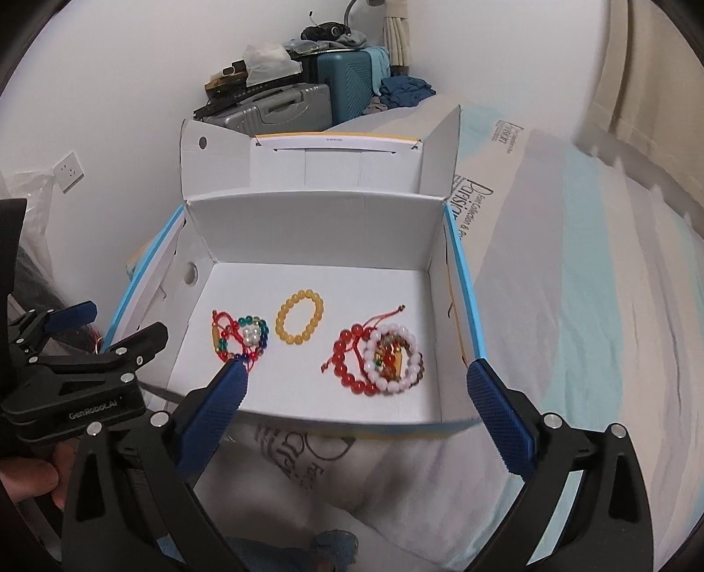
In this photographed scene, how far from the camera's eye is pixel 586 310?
315mm

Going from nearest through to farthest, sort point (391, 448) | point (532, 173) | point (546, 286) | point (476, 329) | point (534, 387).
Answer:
1. point (476, 329)
2. point (391, 448)
3. point (534, 387)
4. point (546, 286)
5. point (532, 173)

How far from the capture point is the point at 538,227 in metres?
0.45

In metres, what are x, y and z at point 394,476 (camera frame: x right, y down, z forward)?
(0.040, 0.189, 0.219)

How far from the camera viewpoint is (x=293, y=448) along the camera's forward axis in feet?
0.81

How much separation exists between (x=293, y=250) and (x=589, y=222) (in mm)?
681

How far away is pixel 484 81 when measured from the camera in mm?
823

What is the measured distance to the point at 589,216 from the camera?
48.4 centimetres

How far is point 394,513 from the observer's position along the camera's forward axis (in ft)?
0.65

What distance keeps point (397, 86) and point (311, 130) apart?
1.485 feet

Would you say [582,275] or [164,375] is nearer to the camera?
[164,375]

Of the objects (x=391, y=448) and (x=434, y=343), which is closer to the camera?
(x=391, y=448)

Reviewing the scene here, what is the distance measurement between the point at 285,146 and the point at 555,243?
1.846 feet

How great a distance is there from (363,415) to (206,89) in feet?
3.35

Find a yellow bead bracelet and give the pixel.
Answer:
(293, 340)

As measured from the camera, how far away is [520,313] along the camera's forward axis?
32.1 cm

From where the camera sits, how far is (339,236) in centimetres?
33.8

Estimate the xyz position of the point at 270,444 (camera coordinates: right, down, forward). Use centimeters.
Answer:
(-9.1, 17.4, 25.5)
